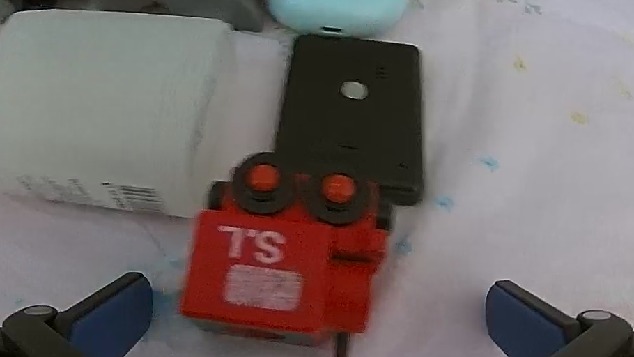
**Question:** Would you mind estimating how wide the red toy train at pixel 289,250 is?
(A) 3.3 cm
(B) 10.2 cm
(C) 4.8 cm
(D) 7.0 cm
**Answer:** (C)

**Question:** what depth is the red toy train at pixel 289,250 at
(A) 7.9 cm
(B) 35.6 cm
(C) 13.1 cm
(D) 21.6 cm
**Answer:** (C)

